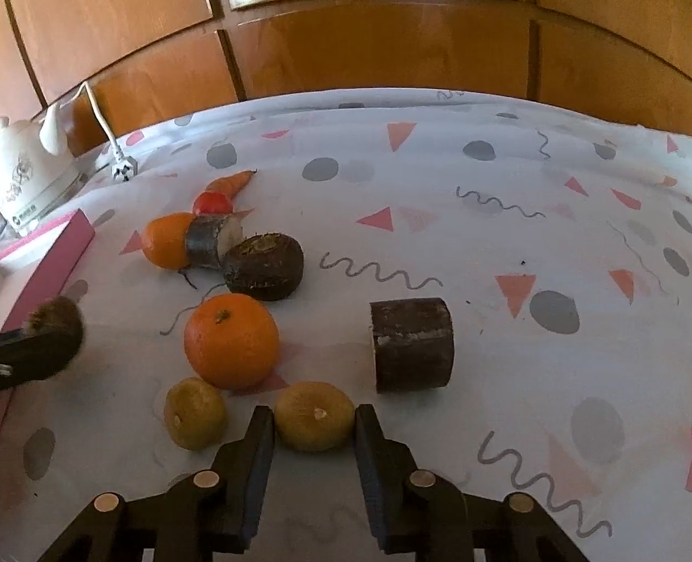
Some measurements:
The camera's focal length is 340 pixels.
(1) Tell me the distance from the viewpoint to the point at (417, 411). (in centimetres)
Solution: 11.9 cm.
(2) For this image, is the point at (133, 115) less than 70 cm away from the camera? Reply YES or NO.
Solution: YES.
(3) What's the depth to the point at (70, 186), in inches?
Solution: 14.4 in.
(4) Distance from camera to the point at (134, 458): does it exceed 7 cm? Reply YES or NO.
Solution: YES.
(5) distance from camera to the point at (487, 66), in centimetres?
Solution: 33.6 cm.
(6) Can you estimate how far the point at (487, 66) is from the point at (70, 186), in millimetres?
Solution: 603 mm.
